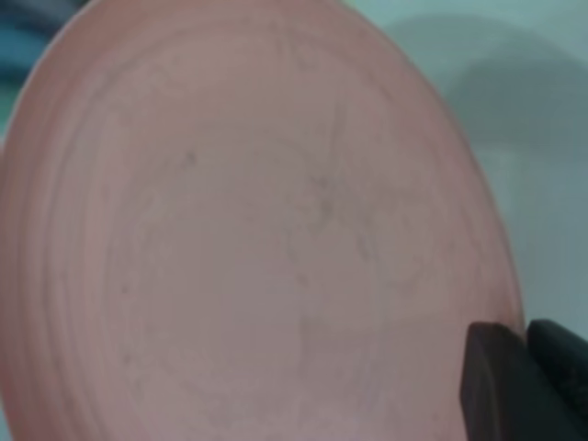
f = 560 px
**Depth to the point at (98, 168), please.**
19.2 cm

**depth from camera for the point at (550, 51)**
19.1 cm

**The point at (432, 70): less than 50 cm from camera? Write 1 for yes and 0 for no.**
1

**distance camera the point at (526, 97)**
19.8 cm

